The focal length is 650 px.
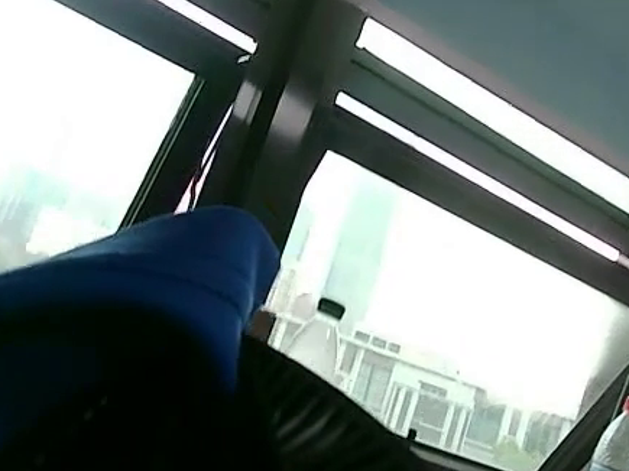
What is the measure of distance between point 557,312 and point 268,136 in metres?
0.823

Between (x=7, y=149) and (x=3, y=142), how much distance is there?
1.2cm

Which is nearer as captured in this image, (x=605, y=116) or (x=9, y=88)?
(x=605, y=116)

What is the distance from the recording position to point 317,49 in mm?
849

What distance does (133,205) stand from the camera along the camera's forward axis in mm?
928

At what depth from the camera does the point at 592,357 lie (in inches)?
56.46

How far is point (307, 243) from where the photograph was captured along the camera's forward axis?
111.4 centimetres

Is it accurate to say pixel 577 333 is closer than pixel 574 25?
No

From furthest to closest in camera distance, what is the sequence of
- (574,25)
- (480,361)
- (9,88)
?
(480,361) > (9,88) > (574,25)

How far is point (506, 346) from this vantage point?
1.340m

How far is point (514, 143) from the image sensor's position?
1.065 meters

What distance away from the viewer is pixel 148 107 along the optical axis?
3.216ft

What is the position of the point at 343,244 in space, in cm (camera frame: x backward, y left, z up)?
(-114.6, -5.0, -1.7)

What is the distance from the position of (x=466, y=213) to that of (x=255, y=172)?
17.59 inches

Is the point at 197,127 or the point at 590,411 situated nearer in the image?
the point at 197,127

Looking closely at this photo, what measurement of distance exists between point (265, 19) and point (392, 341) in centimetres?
64.2

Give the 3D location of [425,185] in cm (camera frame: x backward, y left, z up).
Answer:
(-108.5, -18.2, 8.2)

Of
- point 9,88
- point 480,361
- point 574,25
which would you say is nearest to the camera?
point 574,25

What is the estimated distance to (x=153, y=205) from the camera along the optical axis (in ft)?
3.041

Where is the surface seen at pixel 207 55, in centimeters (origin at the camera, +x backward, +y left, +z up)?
(-90.7, 15.0, 25.2)

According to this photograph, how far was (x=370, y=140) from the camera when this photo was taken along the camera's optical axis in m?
1.026

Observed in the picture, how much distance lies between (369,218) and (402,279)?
13.8 centimetres

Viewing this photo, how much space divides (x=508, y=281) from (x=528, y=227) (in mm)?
157
